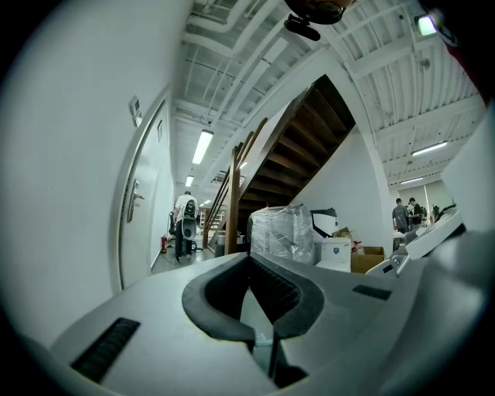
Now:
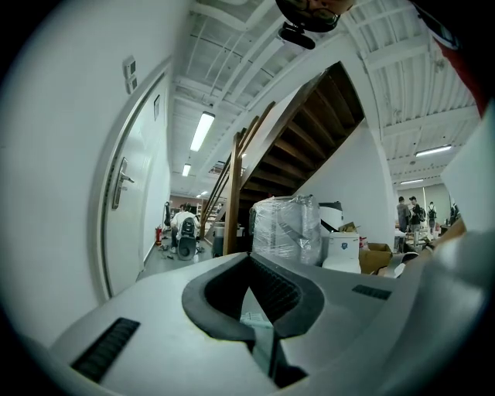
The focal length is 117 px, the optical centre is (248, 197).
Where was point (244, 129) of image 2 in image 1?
[240, 143]
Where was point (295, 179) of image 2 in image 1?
[291, 188]
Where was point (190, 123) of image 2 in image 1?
[191, 139]
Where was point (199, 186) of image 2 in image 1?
[202, 196]
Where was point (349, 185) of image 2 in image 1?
[343, 191]
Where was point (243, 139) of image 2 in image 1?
[240, 153]
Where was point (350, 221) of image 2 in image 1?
[344, 226]
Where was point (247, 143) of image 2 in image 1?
[244, 156]
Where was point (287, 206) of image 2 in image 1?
[278, 215]
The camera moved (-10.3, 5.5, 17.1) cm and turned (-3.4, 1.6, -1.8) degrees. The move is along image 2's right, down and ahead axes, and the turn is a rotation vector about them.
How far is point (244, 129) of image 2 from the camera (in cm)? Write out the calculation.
Match in image 1: (240, 143)
Lens distortion: too large to triangulate
Estimated depth ≈ 226.7 cm
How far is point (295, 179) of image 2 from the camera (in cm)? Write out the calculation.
Match in image 1: (291, 188)
Lens distortion: small
Without the rotation = (291, 188) rotated by (3.4, -1.6, 1.8) degrees = (288, 182)
Parallax in x = 288 − 295 = -7 px, too small to triangulate
Estimated depth ≈ 266.8 cm
